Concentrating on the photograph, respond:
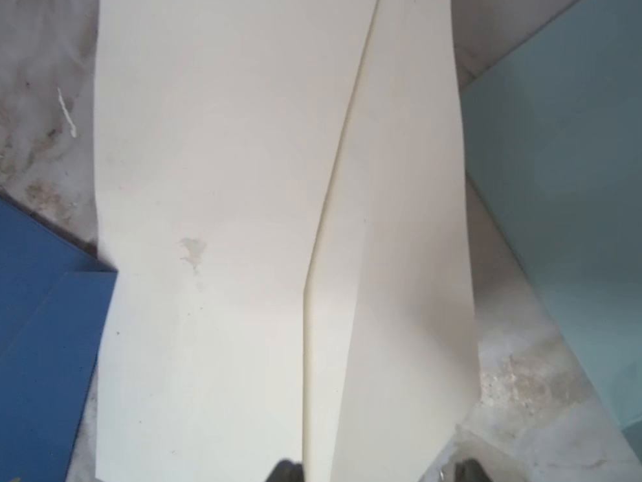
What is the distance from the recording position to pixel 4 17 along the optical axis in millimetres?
188

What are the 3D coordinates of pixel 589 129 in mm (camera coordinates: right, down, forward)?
(78, -30, 115)

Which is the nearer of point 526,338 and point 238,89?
point 526,338

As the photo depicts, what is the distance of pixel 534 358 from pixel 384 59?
3.99 inches

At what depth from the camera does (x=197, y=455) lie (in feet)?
0.63

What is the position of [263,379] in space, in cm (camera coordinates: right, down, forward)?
(-2.1, 4.9, 17.2)

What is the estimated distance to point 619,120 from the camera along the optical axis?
11.2 centimetres

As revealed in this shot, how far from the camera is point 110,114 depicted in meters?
0.17

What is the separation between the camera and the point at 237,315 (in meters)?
0.17

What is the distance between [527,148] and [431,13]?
1.86 inches

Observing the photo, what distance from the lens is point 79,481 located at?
0.742ft

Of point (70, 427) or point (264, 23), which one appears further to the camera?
point (70, 427)

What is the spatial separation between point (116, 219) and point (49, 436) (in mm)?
100

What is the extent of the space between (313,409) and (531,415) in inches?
3.06

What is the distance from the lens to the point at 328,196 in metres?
0.15

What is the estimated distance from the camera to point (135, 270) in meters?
0.19

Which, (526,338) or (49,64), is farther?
(49,64)

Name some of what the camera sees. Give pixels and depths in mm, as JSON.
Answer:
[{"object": "cream envelope", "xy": [226, 185], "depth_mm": 162}]
